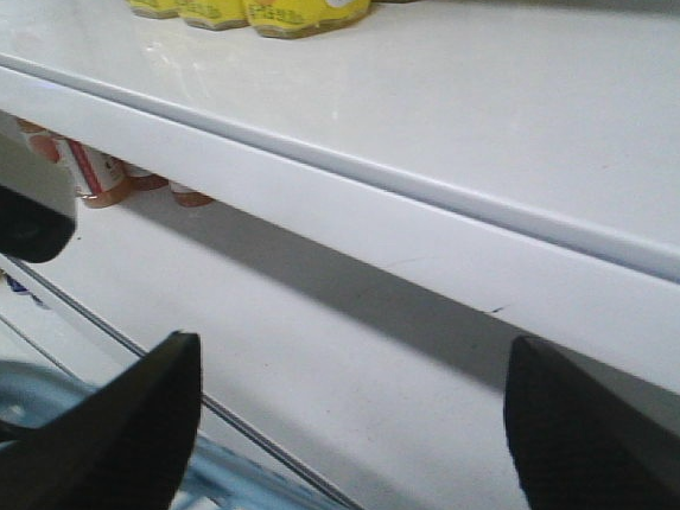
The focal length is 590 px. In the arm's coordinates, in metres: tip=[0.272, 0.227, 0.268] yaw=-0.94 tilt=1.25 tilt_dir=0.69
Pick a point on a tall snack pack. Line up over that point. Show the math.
Tall snack pack: at (293, 0)
Going straight down, the gripper lands at: (368, 417)
Offset right in the image: about -0.034 m
Offset up in the image: about 0.243 m
Image right, in the arm's axes = (cos(yaw), sin(yaw)) = (cos(-0.94), sin(-0.94)) = (0.590, -0.808)
Image up, in the arm's axes = (-sin(yaw), cos(yaw)) = (0.808, 0.590)
Move = offset right * image right + offset up * image up = -0.034 * (0.590, -0.808) + 0.243 * (0.808, 0.590) = (0.176, 0.171) m
New position = tip + move = (0.272, 0.227) + (0.176, 0.171) = (0.448, 0.398) m
Distance to move = sqrt(0.176^2 + 0.171^2) = 0.245 m
Lined up before the move (within 0.02 m)? 0.245 >= 0.02, so no
